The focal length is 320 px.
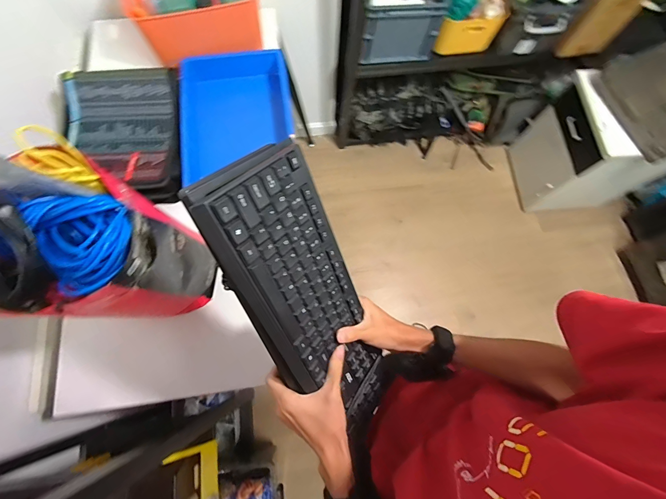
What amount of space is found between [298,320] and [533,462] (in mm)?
246

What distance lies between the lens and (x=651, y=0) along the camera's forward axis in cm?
116.5

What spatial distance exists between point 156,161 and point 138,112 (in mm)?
164

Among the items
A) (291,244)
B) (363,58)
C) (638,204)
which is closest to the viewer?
(291,244)

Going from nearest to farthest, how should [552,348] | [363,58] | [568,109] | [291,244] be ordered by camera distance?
[291,244]
[552,348]
[363,58]
[568,109]

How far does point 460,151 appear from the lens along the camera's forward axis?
1.768 m

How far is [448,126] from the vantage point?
171.9 centimetres

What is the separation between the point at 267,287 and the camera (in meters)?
0.331

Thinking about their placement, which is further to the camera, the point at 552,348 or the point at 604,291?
the point at 604,291

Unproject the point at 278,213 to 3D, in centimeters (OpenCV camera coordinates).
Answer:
(-5.7, -3.7, 33.0)

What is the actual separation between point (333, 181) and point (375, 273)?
1.801 feet

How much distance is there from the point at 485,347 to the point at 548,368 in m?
0.074

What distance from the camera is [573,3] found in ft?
3.757

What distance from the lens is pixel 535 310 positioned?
1.677 m

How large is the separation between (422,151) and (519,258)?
0.778 meters

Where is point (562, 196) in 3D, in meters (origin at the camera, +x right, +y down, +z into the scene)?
(1.073, -0.246, 1.494)

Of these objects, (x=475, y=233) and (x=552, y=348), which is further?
(x=475, y=233)

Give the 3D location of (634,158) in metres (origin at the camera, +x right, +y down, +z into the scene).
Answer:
(1.100, -0.331, 1.166)

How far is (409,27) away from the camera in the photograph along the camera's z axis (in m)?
1.129

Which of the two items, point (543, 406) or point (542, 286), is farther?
point (542, 286)

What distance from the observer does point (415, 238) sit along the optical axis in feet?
5.573

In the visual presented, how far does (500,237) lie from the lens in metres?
1.733

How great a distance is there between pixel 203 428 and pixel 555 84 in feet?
7.429
